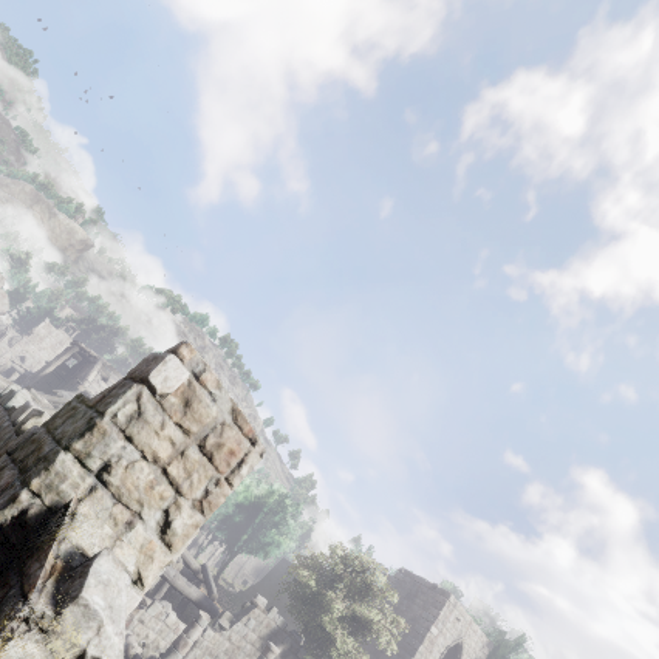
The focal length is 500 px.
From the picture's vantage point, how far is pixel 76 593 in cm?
274

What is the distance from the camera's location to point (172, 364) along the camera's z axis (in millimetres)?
3934

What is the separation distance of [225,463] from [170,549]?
32.2 inches

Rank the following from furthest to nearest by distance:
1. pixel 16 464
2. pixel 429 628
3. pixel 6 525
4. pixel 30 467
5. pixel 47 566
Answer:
pixel 429 628 > pixel 16 464 > pixel 30 467 > pixel 6 525 > pixel 47 566

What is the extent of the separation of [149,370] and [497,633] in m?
38.5

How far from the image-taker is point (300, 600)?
24.4 meters

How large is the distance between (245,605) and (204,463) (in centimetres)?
1980

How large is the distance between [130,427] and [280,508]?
105 feet

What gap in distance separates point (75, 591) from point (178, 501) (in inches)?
49.0

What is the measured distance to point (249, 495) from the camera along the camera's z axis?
3381cm

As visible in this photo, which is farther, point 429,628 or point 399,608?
point 399,608

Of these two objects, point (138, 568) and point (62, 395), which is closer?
point (138, 568)

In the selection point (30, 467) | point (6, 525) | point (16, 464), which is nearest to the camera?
point (6, 525)

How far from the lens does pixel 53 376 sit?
43.5 m

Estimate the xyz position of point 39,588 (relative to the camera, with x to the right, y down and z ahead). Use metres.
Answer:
(-1.70, 1.53, 2.71)

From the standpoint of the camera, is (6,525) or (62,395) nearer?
(6,525)

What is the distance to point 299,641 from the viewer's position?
21.5 meters

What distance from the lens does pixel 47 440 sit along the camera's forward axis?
13.0ft

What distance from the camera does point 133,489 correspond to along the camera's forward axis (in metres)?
3.76

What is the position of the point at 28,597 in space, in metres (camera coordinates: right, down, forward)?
(-1.72, 1.54, 2.64)

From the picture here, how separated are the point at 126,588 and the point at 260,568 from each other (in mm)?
54648

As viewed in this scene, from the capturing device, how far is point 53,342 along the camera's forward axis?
66.6 metres

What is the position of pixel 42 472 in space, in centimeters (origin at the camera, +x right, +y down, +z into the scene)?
(-209, 105, 341)
